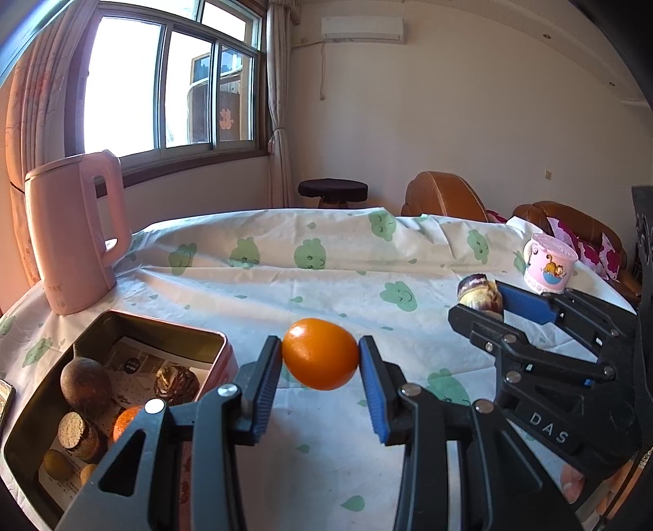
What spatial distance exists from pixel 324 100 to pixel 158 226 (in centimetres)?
235.4

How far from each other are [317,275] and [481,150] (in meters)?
2.525

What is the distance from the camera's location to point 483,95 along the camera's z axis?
1528mm

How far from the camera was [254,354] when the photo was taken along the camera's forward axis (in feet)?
0.682

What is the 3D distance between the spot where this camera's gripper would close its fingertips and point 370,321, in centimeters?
13.3

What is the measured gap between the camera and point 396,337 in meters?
0.229

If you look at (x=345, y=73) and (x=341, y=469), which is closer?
(x=341, y=469)

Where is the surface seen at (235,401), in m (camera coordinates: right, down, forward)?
(-0.028, 0.040, 0.073)

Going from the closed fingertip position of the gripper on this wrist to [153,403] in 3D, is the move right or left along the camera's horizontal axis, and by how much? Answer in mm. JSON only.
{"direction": "left", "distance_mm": 56}

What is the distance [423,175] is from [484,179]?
1142 millimetres

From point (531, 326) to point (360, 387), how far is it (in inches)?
9.64

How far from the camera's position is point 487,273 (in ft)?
1.136

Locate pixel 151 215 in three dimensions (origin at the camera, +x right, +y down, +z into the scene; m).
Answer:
(-0.872, -0.329, 1.050)

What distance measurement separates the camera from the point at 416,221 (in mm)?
390

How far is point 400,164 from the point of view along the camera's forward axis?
2.148m

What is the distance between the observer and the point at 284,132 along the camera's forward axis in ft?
6.623

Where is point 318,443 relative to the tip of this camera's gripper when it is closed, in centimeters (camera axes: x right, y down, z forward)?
(0.0, 7.3, 0.8)

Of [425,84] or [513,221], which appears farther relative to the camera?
[425,84]

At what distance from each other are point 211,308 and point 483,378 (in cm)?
28.6

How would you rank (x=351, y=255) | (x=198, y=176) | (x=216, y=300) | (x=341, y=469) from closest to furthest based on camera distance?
(x=341, y=469) < (x=216, y=300) < (x=351, y=255) < (x=198, y=176)

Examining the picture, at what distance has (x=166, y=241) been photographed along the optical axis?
0.332m

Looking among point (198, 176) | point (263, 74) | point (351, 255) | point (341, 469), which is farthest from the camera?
point (263, 74)

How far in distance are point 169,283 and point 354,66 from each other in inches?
101.55

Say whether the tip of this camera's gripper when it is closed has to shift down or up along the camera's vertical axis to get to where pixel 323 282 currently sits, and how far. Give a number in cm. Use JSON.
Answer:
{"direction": "up", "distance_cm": 3.1}

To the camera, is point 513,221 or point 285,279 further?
point 513,221

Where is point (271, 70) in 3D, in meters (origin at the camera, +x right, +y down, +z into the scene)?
(-0.421, -1.818, 1.578)

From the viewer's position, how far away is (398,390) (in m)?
0.079
